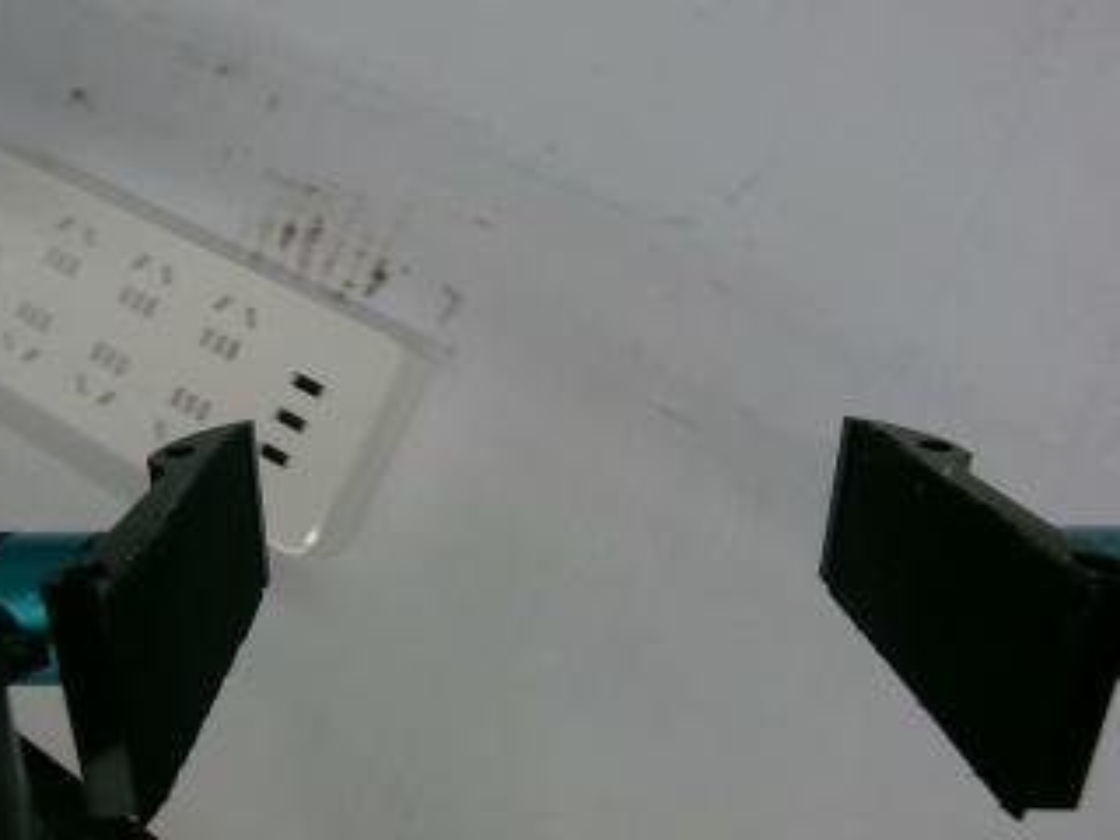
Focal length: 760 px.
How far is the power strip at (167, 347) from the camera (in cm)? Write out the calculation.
Actual span: about 8.7 cm
Edge pixels: (115, 448), (220, 246)
Span in the image = sqrt((220 - 115)^2 + (448 - 246)^2) = 228 px
Depth = focal length * actual span / span in the image = 760 * 8.7 / 228 = 29.0 cm
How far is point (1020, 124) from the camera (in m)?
0.253
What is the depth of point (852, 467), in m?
0.099
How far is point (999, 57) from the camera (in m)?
0.257
